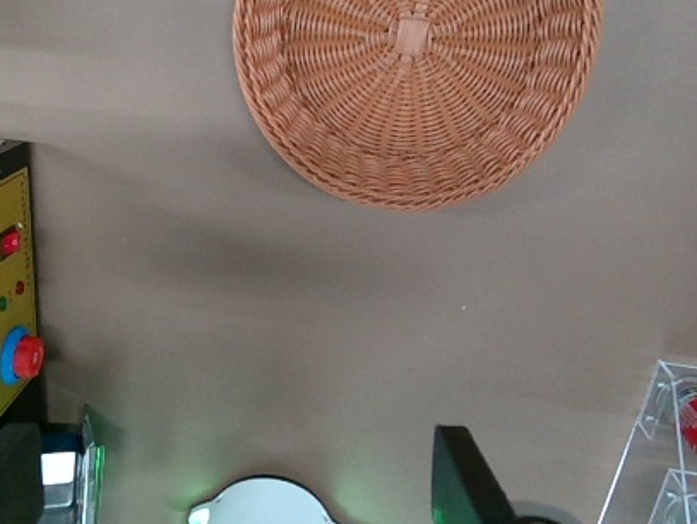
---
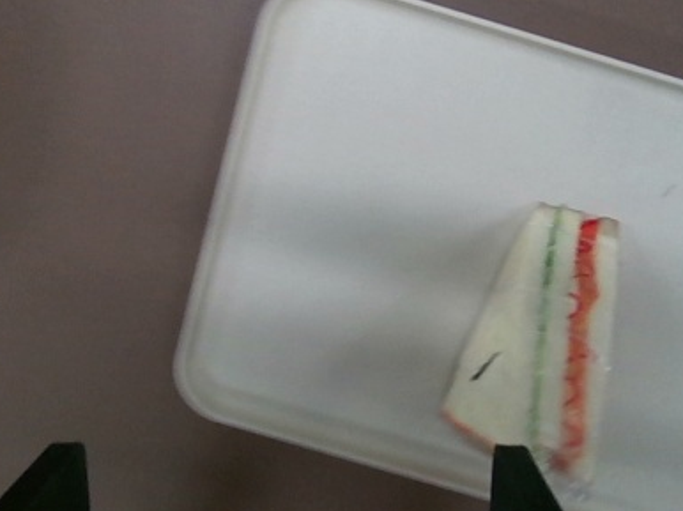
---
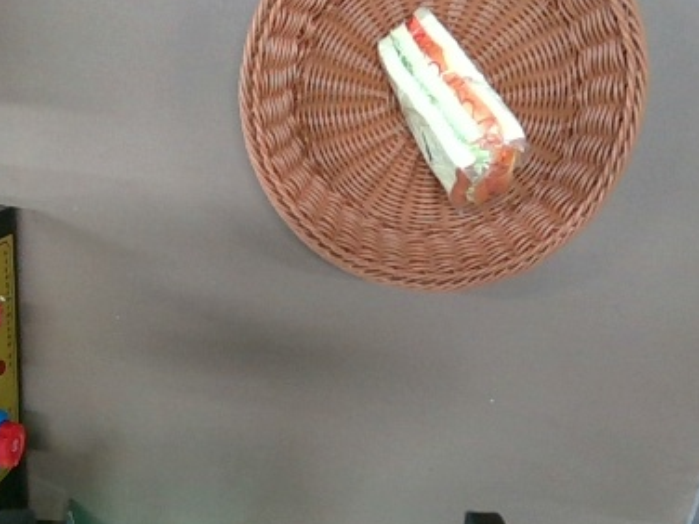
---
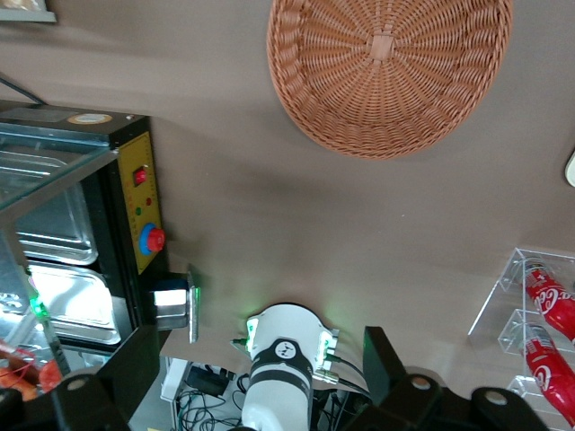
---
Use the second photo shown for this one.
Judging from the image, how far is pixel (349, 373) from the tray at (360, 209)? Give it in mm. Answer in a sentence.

The estimated distance from the tray at (360, 209) to pixel (349, 373) is 102 mm.

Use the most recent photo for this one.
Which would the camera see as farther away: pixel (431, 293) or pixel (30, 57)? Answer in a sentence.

Checking pixel (431, 293) against pixel (30, 57), the farther from the camera turns out to be pixel (431, 293).

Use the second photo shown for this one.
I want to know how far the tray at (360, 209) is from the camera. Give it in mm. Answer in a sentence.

The z-distance from the camera to the tray at (360, 209) is 393 mm.

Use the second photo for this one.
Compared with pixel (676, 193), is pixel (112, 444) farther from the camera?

Yes.

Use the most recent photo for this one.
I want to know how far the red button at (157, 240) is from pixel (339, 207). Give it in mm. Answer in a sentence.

The distance from the red button at (157, 240) to pixel (339, 207) is 329 mm.

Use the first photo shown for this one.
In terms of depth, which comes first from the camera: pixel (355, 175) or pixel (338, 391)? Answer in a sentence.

In the depth comparison of pixel (355, 175) and pixel (338, 391), the closer one is pixel (355, 175).

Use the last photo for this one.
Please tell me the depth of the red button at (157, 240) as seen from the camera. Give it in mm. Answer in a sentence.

The range from the camera to the red button at (157, 240) is 624 mm.

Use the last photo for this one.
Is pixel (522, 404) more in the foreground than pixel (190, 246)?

Yes.

